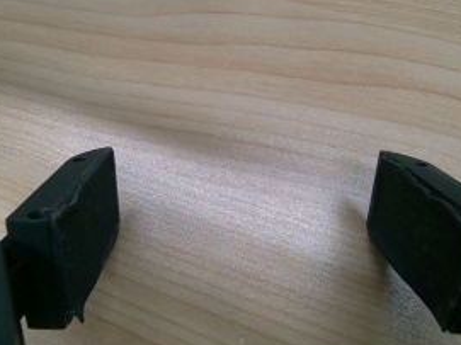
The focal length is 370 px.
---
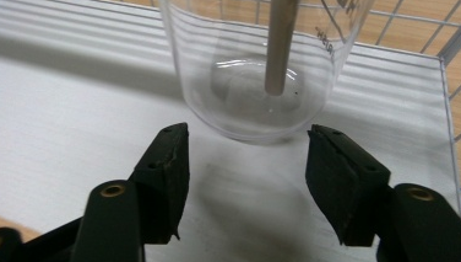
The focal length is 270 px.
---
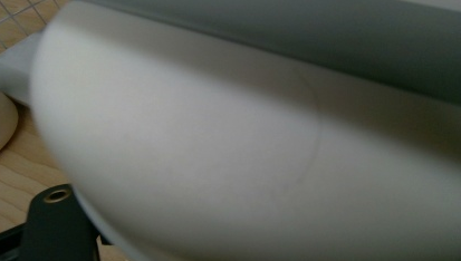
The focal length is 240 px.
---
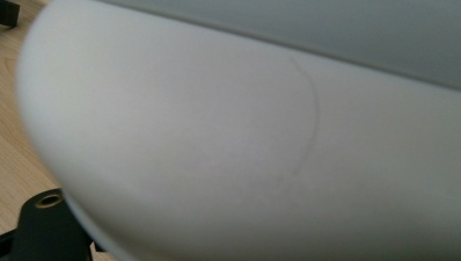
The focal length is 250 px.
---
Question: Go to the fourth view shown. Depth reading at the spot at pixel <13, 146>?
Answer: 17.4 cm

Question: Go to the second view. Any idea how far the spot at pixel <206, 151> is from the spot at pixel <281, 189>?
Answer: 3.8 cm

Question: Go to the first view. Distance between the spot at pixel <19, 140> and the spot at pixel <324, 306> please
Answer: 10.6 cm

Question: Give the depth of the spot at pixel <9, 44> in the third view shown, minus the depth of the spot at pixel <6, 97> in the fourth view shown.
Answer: 8.9 cm

